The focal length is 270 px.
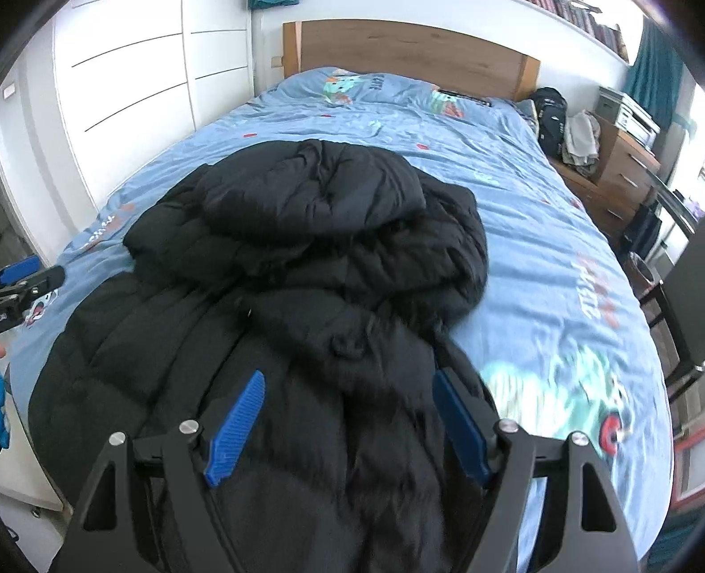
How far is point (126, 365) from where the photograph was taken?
19.7 centimetres

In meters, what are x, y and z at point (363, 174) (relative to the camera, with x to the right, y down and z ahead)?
(0.013, -0.130, 0.302)

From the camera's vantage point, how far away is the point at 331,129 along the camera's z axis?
765mm

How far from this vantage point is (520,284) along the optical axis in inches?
14.29

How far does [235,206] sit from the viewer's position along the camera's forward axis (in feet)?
0.827

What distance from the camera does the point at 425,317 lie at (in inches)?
10.62

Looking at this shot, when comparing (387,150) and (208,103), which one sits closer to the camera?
(387,150)

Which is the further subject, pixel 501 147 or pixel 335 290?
pixel 501 147

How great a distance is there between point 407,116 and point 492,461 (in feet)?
3.843

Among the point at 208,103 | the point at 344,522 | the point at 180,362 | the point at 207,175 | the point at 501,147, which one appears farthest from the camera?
the point at 208,103

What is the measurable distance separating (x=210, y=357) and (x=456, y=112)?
135.3 cm

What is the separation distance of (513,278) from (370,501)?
36.1 centimetres

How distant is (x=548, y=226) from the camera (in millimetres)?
488

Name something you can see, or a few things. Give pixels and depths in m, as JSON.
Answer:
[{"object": "coat", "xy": [308, 265], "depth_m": 0.276}]

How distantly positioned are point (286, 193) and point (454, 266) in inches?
7.27

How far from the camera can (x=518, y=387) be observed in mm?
253

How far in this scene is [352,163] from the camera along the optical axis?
12.70 inches

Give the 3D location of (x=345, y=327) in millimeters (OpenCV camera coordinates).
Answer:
(-6, 34, 231)
